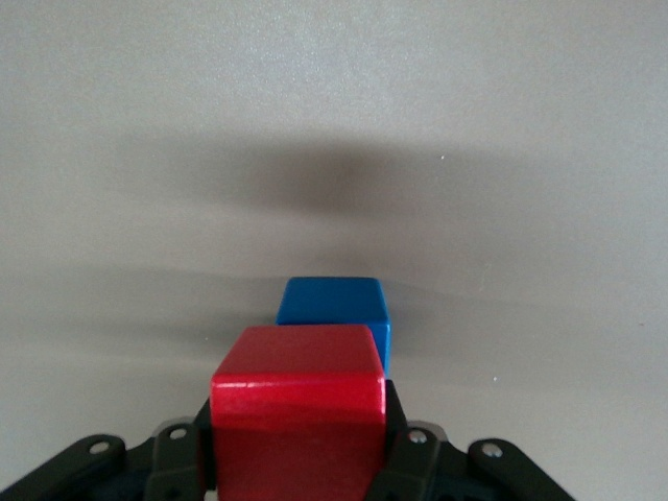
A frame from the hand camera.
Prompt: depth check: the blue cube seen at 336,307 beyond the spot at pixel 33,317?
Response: no

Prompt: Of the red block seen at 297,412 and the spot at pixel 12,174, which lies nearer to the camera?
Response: the red block seen at 297,412

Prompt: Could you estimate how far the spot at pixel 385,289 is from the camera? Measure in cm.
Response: 21.6 cm

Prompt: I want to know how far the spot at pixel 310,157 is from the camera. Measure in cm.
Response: 19.4 cm

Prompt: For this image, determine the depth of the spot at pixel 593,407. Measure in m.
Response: 0.241 m

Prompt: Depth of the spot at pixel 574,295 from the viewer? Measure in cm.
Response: 21.7 cm

